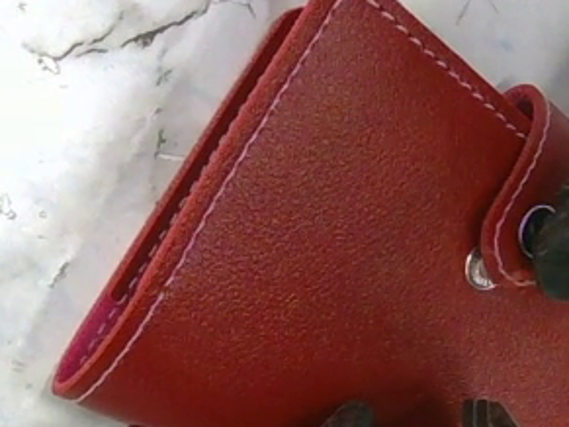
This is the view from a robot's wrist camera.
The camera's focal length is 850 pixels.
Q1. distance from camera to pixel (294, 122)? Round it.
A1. 0.14 m.

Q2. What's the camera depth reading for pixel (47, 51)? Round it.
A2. 0.14 m.

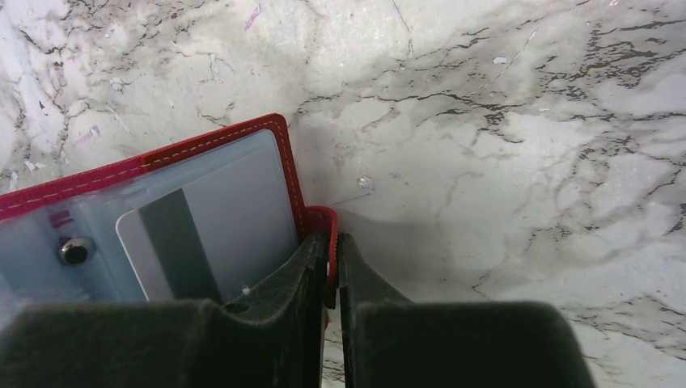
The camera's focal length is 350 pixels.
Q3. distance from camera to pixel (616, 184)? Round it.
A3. 0.11 m.

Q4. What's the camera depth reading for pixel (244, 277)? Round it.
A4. 0.14 m.

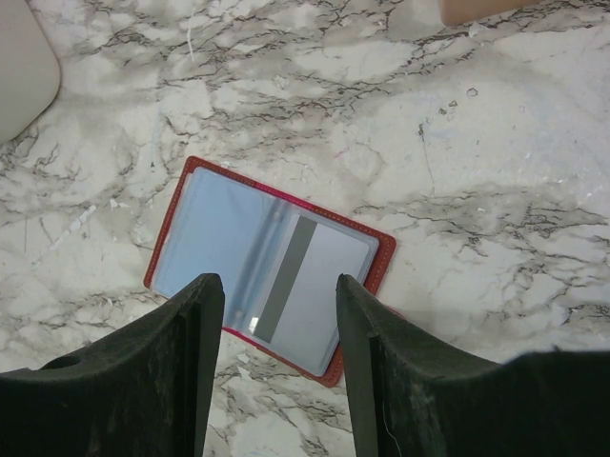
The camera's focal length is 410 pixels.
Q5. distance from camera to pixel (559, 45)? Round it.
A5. 0.23 m.

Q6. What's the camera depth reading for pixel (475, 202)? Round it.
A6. 0.24 m.

